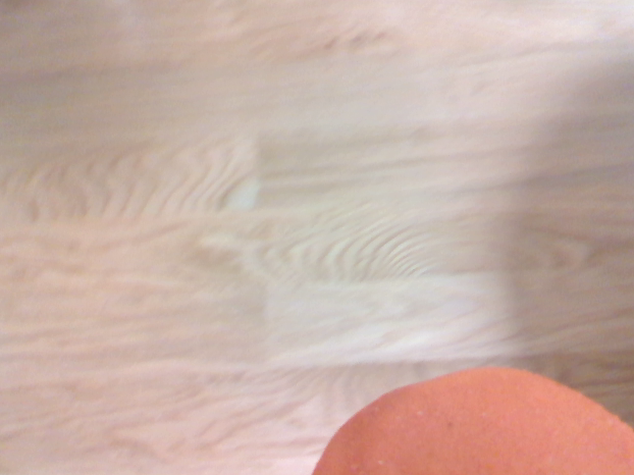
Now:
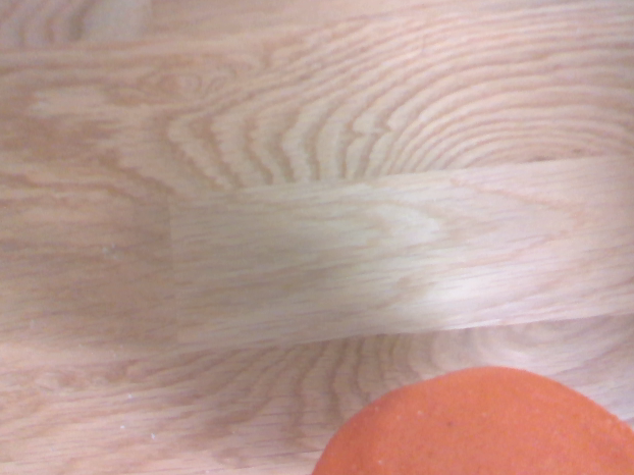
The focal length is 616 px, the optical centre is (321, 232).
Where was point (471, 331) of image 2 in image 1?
[422, 362]
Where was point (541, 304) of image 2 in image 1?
[459, 348]
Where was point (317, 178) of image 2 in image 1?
[342, 279]
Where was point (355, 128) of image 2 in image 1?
[362, 254]
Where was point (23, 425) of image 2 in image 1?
[189, 403]
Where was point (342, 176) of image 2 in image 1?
[355, 278]
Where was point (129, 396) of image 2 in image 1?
[243, 389]
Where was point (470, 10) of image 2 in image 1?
[422, 194]
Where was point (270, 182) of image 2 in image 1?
[318, 280]
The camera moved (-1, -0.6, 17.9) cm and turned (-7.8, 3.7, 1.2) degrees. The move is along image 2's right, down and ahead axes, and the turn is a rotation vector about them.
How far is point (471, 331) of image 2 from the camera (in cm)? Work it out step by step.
Match in image 1: (422, 362)
Lens distortion: small
With the camera's turn undone = (422, 362) rotated by (7.8, -3.7, -1.2) degrees = (382, 274)
Disparity in x = 382 - 471 = -89 px
Pixels from centre = 382 - 321 = 61 px
Depth = (focal length × move right - pixels from centre × move ahead) / disparity = (616 × (-1) - 61 × 17.9) / (-89) = (-616 - 1091.9) / (-89) = -1707.9 / (-89) = 19.2 cm
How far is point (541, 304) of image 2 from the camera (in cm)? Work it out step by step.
Match in image 1: (459, 348)
Lens distortion: small
With the camera's turn undone = (459, 348) rotated by (7.8, -3.7, -1.2) degrees = (417, 260)
Disparity in x = 417 - 541 = -124 px
Pixels from centre = 417 - 321 = 96 px
Depth = (focal length × move right - pixels from centre × move ahead) / disparity = (616 × (-1) - 96 × 17.9) / (-124) = (-616 - 1718.4) / (-124) = -2334.4 / (-124) = 18.8 cm
